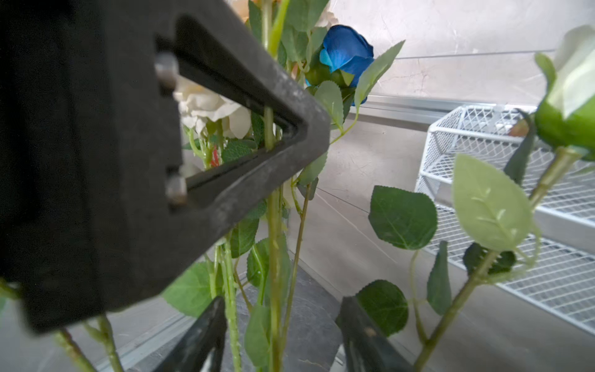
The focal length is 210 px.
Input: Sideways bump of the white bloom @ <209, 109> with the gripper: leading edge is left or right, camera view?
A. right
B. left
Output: B.
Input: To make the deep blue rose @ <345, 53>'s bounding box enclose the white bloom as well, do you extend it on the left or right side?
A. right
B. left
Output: B.
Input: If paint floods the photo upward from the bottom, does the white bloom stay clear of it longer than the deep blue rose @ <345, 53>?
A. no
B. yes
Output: A.
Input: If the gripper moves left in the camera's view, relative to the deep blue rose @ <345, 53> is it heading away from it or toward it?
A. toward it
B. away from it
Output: B.
